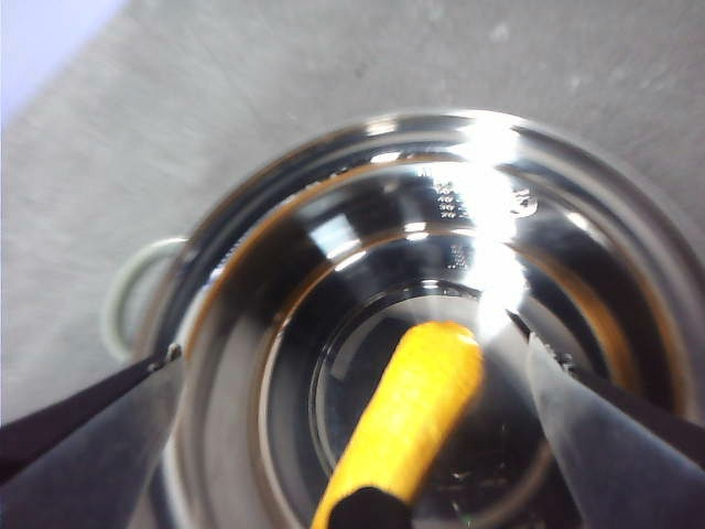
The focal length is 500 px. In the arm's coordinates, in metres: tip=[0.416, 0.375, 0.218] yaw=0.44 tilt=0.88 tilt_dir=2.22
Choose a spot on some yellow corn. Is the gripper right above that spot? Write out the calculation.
Yellow corn: pixel (409, 419)
Going straight down, the gripper lands at: (413, 425)
Gap right in the image ≈ -0.002 m
Gap up in the image ≈ 0.003 m
Image right, in the arm's axes = (cos(yaw), sin(yaw)) = (cos(0.44), sin(0.44)) = (0.905, 0.426)
Image up, in the arm's axes = (-sin(yaw), cos(yaw)) = (-0.426, 0.905)
Move = gap right × image right + gap up × image up = -0.002 × (0.905, 0.426) + 0.003 × (-0.426, 0.905) = (-0.003, 0.002) m
Target = tip + move = (0.416, 0.375) + (-0.003, 0.002) = (0.413, 0.377) m
Length of the move = √((-0.003)² + 0.002²) = 0.004 m
Lined up (within 0.02 m)? 0.004 < 0.02, so yes
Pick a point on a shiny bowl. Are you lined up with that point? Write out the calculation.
Shiny bowl: pixel (220, 254)
Going straight down, the gripper lands at: (413, 425)
Gap right in the image ≈ -0.085 m
Gap up in the image ≈ 0.074 m
Image right, in the arm's axes = (cos(yaw), sin(yaw)) = (cos(0.44), sin(0.44)) = (0.905, 0.426)
Image up, in the arm's axes = (-sin(yaw), cos(yaw)) = (-0.426, 0.905)
Move = gap right × image right + gap up × image up = -0.085 × (0.905, 0.426) + 0.074 × (-0.426, 0.905) = (-0.108, 0.031) m
Target = tip + move = (0.416, 0.375) + (-0.108, 0.031) = (0.308, 0.406) m
Length of the move = √((-0.108)² + 0.031²) = 0.112 m
Lined up (within 0.02 m)? 0.112 ≥ 0.02, so no
